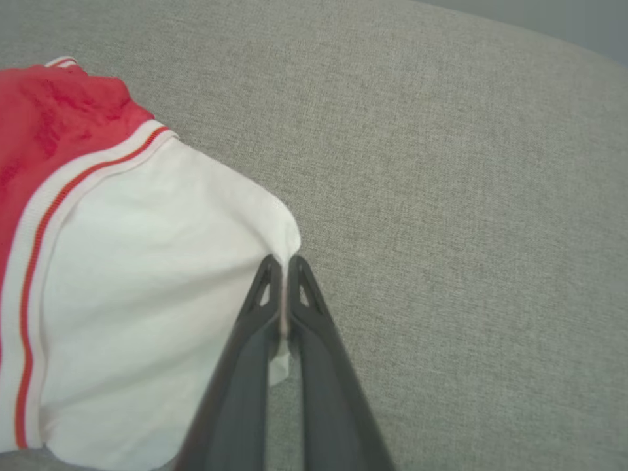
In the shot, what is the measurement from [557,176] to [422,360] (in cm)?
14.3

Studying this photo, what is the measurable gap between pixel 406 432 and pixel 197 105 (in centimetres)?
19.9

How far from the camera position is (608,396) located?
0.173 meters

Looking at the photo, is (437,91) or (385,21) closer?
(437,91)

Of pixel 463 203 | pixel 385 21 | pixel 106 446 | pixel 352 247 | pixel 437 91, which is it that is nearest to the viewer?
pixel 106 446

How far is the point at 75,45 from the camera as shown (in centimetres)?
17.9

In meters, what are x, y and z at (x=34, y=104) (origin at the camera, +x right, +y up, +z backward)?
(-0.142, 0.068, -0.143)

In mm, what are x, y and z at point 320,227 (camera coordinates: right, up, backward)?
(3, 4, -168)

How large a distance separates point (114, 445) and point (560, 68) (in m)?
0.355

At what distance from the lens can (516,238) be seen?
188 millimetres

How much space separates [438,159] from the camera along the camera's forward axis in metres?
0.195

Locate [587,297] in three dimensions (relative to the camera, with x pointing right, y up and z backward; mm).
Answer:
(146, -33, -187)

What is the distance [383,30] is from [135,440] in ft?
0.914

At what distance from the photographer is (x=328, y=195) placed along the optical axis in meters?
0.174

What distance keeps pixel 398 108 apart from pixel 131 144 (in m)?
0.156

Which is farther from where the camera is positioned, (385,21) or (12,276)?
(385,21)

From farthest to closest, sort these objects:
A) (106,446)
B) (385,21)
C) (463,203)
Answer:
1. (385,21)
2. (463,203)
3. (106,446)

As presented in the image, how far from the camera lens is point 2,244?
127mm

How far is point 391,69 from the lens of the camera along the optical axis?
0.213 m

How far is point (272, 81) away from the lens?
193 mm

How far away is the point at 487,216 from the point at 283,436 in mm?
154

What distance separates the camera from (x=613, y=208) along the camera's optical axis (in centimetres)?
21.0

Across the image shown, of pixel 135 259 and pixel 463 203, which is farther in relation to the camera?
pixel 463 203
